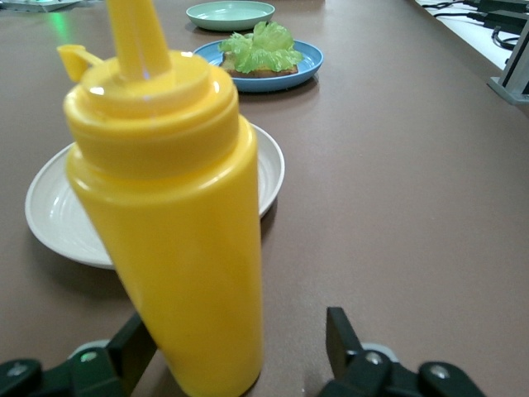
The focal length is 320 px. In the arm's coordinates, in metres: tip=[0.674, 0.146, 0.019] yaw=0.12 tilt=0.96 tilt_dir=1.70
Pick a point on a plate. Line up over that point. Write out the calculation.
Plate: pixel (58, 219)
Going straight down, the gripper lands at: (245, 316)
Gap right in the image ≈ -0.139 m
Gap up in the image ≈ 0.080 m
Image right, in the arm's axes = (cos(yaw), sin(yaw)) = (cos(0.12), sin(0.12)) = (0.993, 0.120)
Image up, in the arm's axes = (-sin(yaw), cos(yaw)) = (-0.120, 0.993)
Move = gap right · image right + gap up · image up = -0.139 · (0.993, 0.120) + 0.080 · (-0.120, 0.993) = (-0.148, 0.063) m
Goal = tip + move = (0.674, 0.146) + (-0.148, 0.063) = (0.526, 0.209) m
Distance to move = √((-0.148)² + 0.063²) = 0.161 m
Lined up before moving (within 0.02 m)? 0.161 ≥ 0.02, so no
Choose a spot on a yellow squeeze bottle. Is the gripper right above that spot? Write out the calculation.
Yellow squeeze bottle: pixel (162, 160)
Going straight down, the gripper lands at: (245, 316)
Gap right in the image ≈ -0.010 m
Gap up in the image ≈ -0.027 m (measured in the arm's xy plane; from this camera angle, the point appears above the landing spot)
Image right, in the arm's axes = (cos(yaw), sin(yaw)) = (cos(0.12), sin(0.12)) = (0.993, 0.120)
Image up, in the arm's axes = (-sin(yaw), cos(yaw)) = (-0.120, 0.993)
Move = gap right · image right + gap up · image up = -0.010 · (0.993, 0.120) + (-0.027) · (-0.120, 0.993) = (-0.007, -0.028) m
Goal = tip + move = (0.674, 0.146) + (-0.007, -0.028) = (0.667, 0.118) m
Distance to move = √((-0.007)² + (-0.028)²) = 0.029 m
Lined up (within 0.02 m)? 0.029 ≥ 0.02, so no
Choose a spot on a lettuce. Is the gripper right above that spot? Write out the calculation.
Lettuce: pixel (265, 49)
Going straight down, the gripper lands at: (245, 316)
Gap right in the image ≈ 0.014 m
Gap up in the image ≈ 0.408 m
Image right, in the arm's axes = (cos(yaw), sin(yaw)) = (cos(0.12), sin(0.12)) = (0.993, 0.120)
Image up, in the arm's axes = (-sin(yaw), cos(yaw)) = (-0.120, 0.993)
Move = gap right · image right + gap up · image up = 0.014 · (0.993, 0.120) + 0.408 · (-0.120, 0.993) = (-0.035, 0.407) m
Goal = tip + move = (0.674, 0.146) + (-0.035, 0.407) = (0.639, 0.553) m
Distance to move = √((-0.035)² + 0.407²) = 0.409 m
Lined up (within 0.02 m)? 0.409 ≥ 0.02, so no
